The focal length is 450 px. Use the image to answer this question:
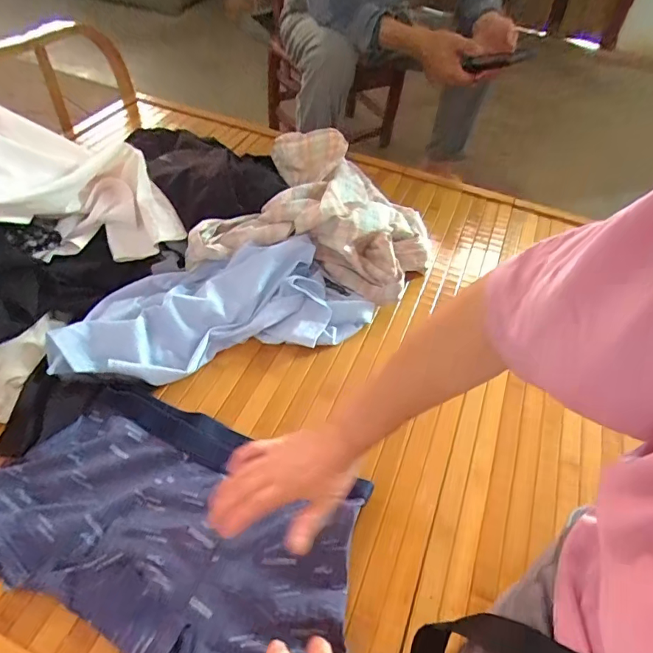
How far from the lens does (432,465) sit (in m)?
0.536

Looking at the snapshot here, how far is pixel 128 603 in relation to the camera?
0.428 metres

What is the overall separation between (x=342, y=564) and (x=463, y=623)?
4.94 inches

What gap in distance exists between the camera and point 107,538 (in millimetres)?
469

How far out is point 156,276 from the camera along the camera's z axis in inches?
26.77

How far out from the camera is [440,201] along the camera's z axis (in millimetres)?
935

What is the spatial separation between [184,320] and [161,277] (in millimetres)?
105

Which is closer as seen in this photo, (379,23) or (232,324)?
(232,324)

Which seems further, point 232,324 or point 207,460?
point 232,324

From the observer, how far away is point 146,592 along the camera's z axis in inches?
17.16

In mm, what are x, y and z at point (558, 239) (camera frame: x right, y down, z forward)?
(165, -62, 324)

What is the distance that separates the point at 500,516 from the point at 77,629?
1.475ft

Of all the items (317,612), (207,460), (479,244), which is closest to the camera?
(317,612)

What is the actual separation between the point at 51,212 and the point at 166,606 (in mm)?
501

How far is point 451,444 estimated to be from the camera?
0.541 metres

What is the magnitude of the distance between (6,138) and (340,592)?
661 millimetres

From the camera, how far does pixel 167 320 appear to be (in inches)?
23.97

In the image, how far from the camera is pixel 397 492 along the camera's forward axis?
0.525 meters

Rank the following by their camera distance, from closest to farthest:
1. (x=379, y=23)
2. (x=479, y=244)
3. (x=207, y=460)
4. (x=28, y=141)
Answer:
(x=207, y=460) < (x=28, y=141) < (x=379, y=23) < (x=479, y=244)

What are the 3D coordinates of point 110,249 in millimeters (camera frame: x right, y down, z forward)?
(-320, -114, 673)

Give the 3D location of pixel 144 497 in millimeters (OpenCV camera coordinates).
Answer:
(-198, 186, 496)

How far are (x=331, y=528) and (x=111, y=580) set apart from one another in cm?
21.8

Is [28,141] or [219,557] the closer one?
[219,557]
